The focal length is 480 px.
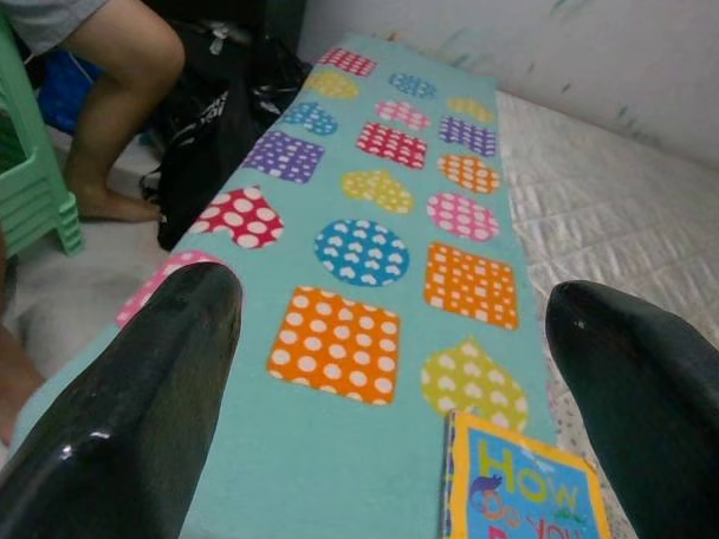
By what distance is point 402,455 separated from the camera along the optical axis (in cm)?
44.6

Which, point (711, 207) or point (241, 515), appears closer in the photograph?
point (241, 515)

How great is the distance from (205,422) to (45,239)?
46.22 inches

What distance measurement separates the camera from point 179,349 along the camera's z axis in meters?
0.069

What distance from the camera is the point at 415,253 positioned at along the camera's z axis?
684 mm

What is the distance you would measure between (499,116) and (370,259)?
755 millimetres

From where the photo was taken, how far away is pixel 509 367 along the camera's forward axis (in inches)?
22.54

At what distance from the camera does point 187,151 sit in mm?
1021

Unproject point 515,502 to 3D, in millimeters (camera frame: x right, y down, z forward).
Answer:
(142, 213, 435)

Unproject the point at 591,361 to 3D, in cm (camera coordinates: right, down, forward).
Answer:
(4.2, 1.6, 8.5)

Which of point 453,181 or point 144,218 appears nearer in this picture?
point 453,181

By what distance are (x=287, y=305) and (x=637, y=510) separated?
486 mm

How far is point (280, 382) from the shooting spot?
46.7 cm

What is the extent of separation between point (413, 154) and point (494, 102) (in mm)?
493

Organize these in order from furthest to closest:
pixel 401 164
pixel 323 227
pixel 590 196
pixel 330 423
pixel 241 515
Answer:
pixel 590 196 > pixel 401 164 > pixel 323 227 > pixel 330 423 > pixel 241 515

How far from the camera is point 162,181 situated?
1101mm

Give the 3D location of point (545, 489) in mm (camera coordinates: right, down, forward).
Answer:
(178, 211, 457)

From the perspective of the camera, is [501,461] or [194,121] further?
[194,121]

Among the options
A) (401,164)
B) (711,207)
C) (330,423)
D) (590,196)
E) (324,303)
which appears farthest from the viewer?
(711,207)

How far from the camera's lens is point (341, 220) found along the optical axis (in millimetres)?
690

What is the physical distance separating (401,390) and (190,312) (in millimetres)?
448

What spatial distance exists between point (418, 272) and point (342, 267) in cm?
10.8

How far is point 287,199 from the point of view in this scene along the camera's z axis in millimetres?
690
